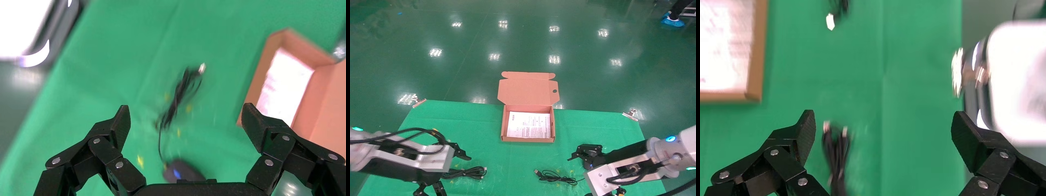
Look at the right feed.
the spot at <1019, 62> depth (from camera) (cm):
39.8
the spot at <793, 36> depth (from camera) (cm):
41.7
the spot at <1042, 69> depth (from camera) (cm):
39.5
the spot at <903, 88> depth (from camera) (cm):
39.7
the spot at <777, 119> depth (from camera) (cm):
39.7
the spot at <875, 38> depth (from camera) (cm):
41.2
